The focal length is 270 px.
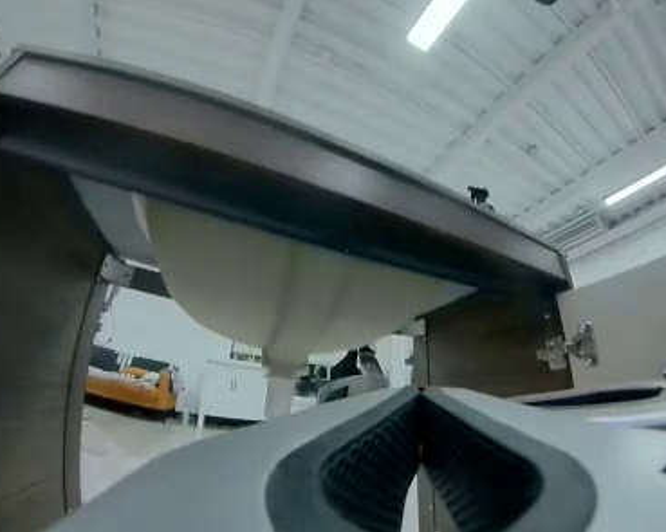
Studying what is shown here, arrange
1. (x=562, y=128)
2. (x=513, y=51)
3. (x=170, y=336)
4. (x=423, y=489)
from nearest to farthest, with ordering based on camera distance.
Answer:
(x=423, y=489) < (x=513, y=51) < (x=562, y=128) < (x=170, y=336)

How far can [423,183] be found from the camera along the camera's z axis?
0.900ft

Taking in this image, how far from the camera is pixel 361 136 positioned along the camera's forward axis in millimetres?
2665

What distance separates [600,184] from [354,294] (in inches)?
151.92

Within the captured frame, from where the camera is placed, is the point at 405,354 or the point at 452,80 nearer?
the point at 452,80

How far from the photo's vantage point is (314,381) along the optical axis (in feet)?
13.085

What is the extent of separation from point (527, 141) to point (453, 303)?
2773 mm

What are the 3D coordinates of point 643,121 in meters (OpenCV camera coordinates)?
(3.168, -1.595, 1.466)

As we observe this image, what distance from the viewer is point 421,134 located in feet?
8.215

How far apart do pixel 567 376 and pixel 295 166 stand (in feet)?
1.498

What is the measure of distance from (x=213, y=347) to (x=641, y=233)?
6351mm

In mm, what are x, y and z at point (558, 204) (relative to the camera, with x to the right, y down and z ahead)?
(2913, -824, 2732)

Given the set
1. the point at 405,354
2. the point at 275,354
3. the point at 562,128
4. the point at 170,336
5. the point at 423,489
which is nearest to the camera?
the point at 275,354

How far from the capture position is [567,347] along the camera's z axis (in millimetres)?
290

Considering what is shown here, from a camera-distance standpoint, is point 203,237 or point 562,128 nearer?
point 203,237

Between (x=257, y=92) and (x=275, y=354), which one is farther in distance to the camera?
(x=257, y=92)

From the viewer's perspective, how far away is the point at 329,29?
1.752 meters

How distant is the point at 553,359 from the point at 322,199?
0.414m

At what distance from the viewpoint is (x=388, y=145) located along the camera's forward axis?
2716 mm

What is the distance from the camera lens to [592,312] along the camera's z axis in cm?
26.3

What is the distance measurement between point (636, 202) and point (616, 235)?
0.611 m

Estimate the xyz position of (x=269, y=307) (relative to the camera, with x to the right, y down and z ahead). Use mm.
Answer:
(-74, 48, 324)

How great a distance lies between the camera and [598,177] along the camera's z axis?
2.182 metres
